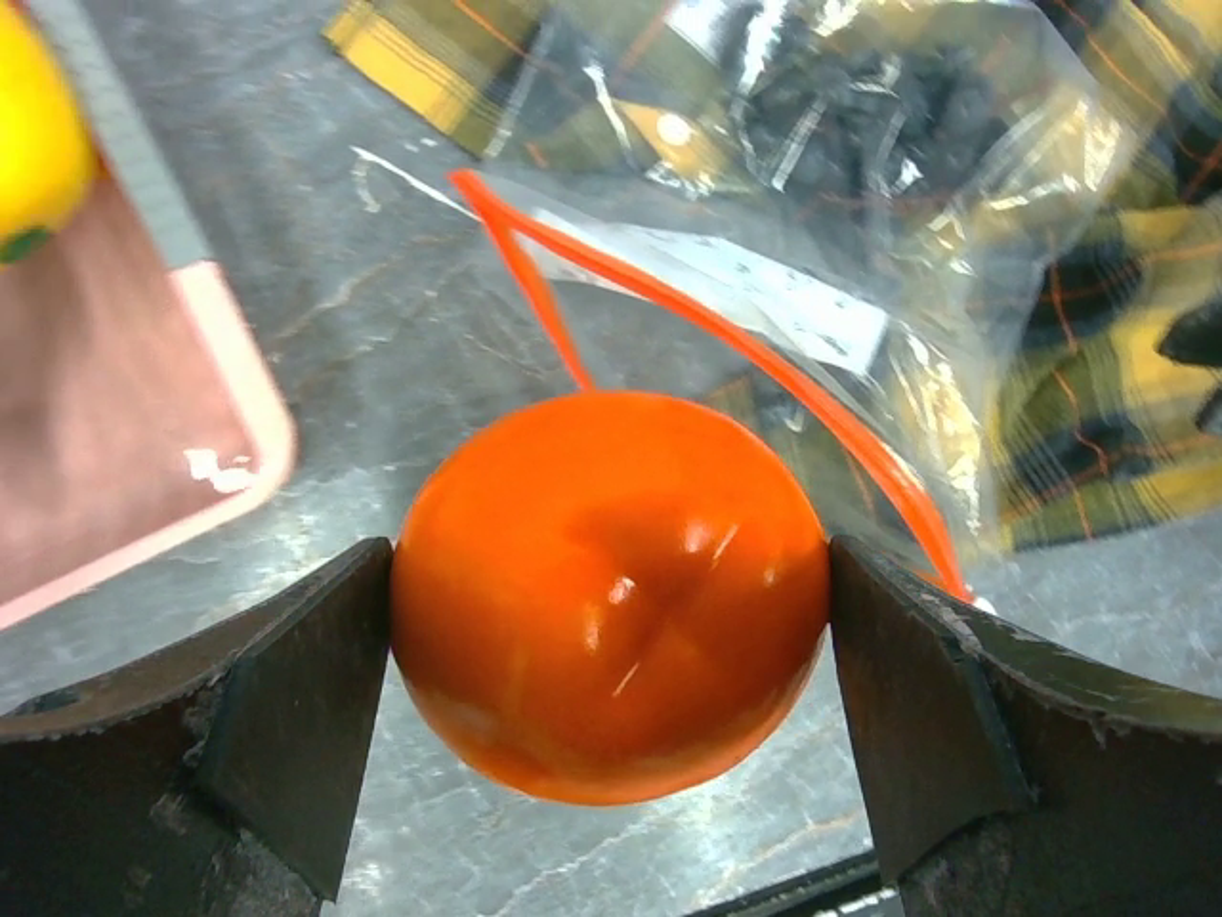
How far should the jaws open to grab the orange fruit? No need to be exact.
8 centimetres
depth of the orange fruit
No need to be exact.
12 centimetres
